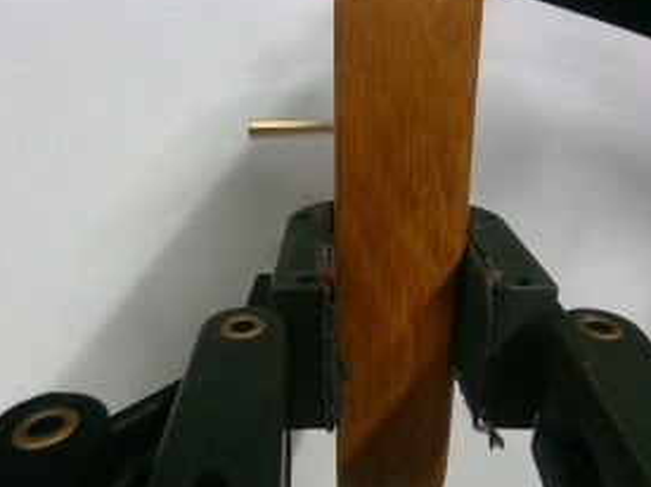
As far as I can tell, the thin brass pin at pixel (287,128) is 0.30 meters from the camera.
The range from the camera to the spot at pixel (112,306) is 0.23 meters.
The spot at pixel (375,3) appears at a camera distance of 0.08 meters.
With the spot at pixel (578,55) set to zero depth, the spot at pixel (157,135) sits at -0.09 meters.
